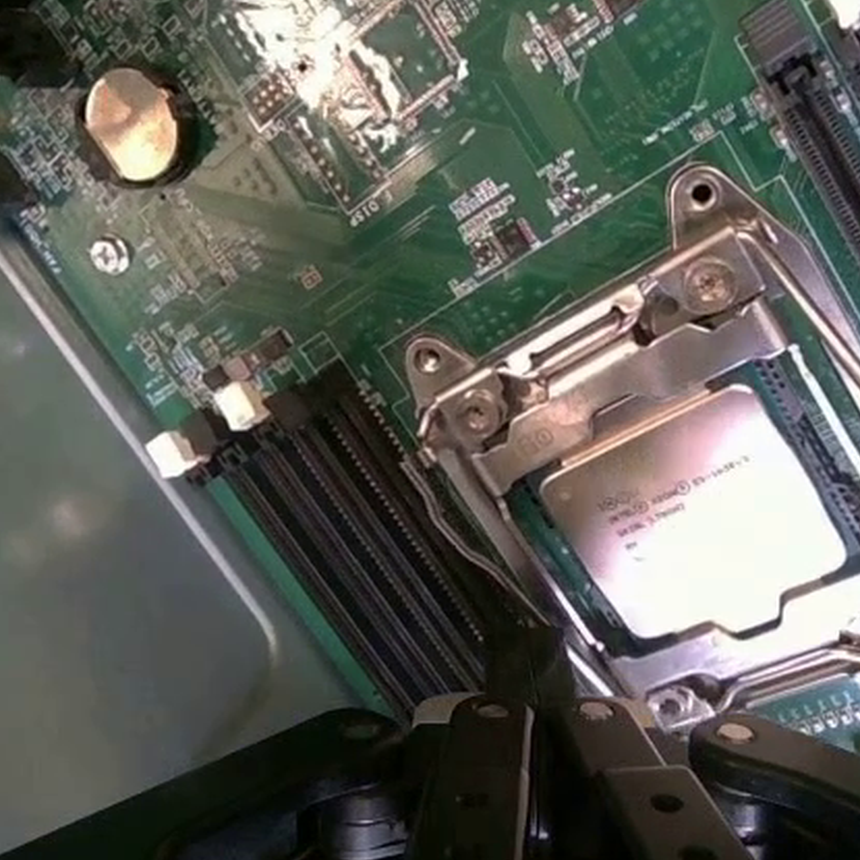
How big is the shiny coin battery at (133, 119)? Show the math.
Actual size ≈ 2.1 cm
Opposite edges: (102, 74), (169, 171)
Size in the image = sqrt((169 - 102)^2 + (171 - 74)^2) = 118 px
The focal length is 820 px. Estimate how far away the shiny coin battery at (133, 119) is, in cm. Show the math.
Depth = focal length * actual size / size in the image = 820 * 2.1 / 118 = 14.6 cm
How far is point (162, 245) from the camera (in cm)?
16.1
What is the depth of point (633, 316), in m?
0.13
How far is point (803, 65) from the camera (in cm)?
10.6
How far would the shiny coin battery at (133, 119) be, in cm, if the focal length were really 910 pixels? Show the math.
Depth = focal length * actual size / size in the image = 910 * 2.1 / 118 = 16.2 cm
